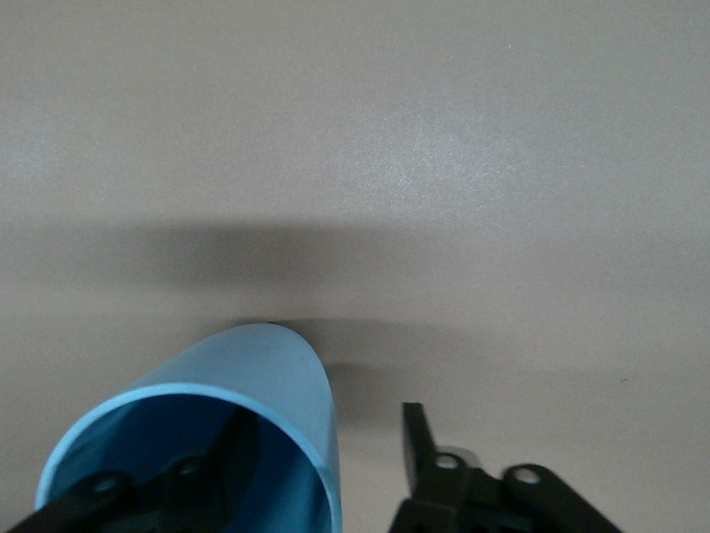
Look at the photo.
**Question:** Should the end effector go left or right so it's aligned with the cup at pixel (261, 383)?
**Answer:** Hmm, left.

